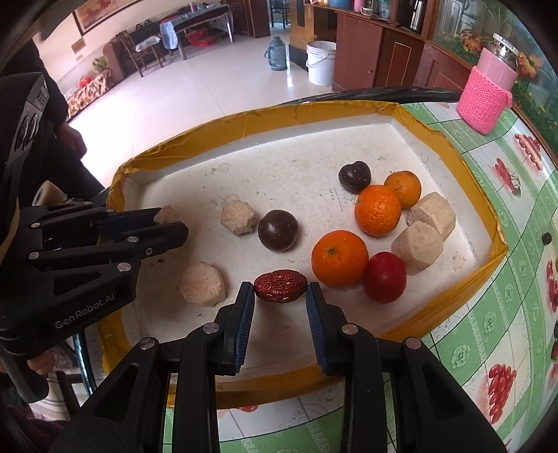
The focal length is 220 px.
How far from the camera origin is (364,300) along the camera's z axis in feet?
0.42

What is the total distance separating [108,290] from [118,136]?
88.96 inches

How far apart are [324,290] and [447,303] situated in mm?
81

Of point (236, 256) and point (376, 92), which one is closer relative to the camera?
point (236, 256)

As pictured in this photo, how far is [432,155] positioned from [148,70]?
3921 millimetres

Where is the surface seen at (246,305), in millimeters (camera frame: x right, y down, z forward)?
(-14, 34, 95)

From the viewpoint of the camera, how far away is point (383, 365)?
61 mm

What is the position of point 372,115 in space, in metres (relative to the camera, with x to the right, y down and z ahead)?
(0.099, -0.122, 0.183)

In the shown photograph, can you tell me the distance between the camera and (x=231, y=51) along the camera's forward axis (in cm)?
205.2

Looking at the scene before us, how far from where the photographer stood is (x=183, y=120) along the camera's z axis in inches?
55.21

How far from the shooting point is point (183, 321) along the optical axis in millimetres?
130

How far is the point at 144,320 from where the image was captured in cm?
12.9

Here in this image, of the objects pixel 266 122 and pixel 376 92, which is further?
pixel 376 92

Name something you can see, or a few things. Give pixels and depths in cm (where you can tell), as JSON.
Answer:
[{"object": "red fruit", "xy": [384, 281], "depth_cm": 11.1}, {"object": "tray", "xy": [495, 223]}, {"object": "wrinkled red date", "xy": [280, 286], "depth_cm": 11.6}, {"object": "green fruit-print tablecloth", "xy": [488, 331]}]

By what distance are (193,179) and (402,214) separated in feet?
0.59

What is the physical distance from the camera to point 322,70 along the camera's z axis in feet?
4.35

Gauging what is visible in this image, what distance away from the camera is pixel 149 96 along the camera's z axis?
174.2 centimetres

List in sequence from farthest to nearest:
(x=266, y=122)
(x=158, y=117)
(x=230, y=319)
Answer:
1. (x=158, y=117)
2. (x=266, y=122)
3. (x=230, y=319)
